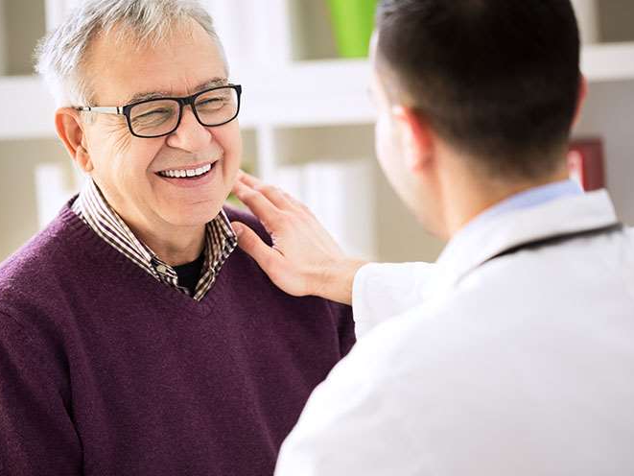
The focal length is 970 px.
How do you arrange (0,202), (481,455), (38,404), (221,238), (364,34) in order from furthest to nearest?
(0,202)
(364,34)
(221,238)
(38,404)
(481,455)

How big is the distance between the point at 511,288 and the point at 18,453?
30.2 inches

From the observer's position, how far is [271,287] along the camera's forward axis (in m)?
1.64

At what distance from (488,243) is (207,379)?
672 mm

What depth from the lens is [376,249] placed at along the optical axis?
2477mm

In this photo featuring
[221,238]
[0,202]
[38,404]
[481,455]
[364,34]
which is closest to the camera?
[481,455]

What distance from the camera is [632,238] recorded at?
98 centimetres

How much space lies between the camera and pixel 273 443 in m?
1.57

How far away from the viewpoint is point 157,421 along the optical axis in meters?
1.44

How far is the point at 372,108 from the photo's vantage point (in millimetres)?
2145

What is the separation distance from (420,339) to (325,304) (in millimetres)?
780

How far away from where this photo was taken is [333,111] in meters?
2.16

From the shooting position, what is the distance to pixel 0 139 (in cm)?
256

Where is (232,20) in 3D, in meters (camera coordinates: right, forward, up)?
(-0.19, 2.18, 0.49)

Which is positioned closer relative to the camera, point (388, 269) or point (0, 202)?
point (388, 269)

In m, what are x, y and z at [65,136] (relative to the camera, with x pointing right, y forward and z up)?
(-0.39, 1.52, 0.16)

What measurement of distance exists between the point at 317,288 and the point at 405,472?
27.2 inches

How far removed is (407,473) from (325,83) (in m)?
1.37

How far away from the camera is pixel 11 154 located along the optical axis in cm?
262

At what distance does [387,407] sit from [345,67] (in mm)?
1350

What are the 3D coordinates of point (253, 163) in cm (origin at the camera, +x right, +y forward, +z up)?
(-16, 247, 19)

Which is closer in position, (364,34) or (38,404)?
(38,404)

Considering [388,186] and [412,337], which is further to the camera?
[388,186]
